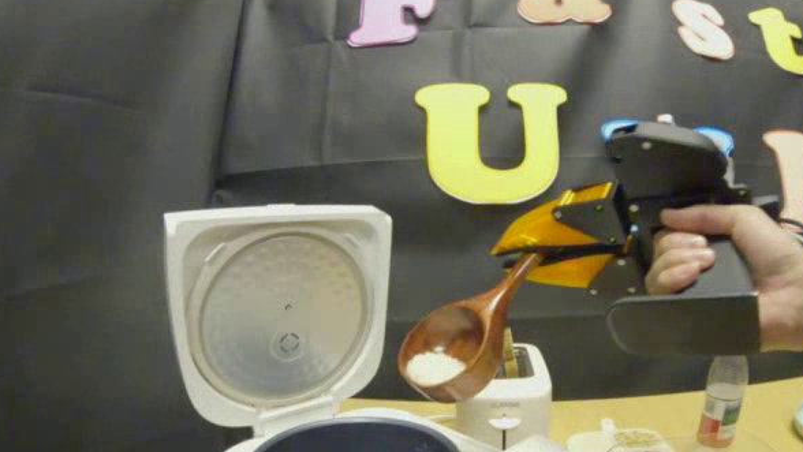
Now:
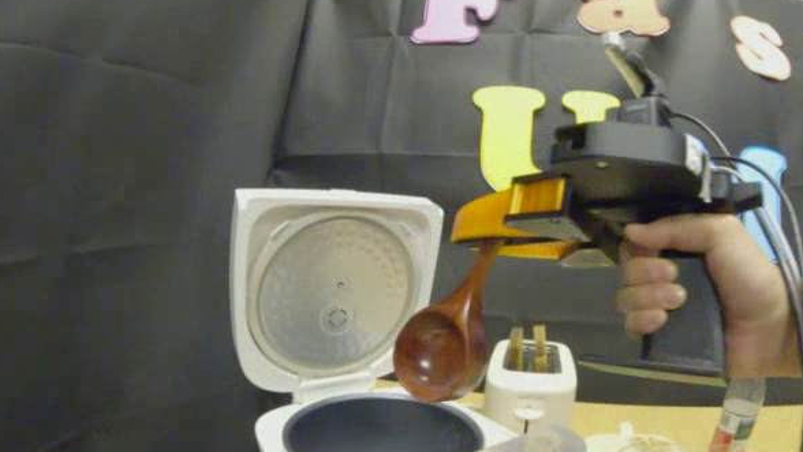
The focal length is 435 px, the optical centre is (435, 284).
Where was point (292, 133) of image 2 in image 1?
[232, 149]
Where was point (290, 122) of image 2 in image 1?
[228, 138]
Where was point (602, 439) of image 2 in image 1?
[585, 438]
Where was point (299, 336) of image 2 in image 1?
[251, 366]
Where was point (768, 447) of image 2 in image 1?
[758, 429]
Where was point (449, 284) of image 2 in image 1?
[406, 294]
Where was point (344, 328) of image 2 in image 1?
[298, 353]
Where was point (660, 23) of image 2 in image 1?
[601, 10]
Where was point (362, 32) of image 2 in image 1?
[297, 39]
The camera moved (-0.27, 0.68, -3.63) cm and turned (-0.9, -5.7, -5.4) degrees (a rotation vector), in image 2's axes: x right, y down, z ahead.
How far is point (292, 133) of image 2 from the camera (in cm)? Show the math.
Match in image 1: (232, 149)
Lens distortion: too large to triangulate
Depth by eye ~ 105.1 cm
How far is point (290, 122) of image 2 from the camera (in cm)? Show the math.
Match in image 1: (228, 138)
Lens distortion: too large to triangulate
Depth by eye ~ 105.0 cm
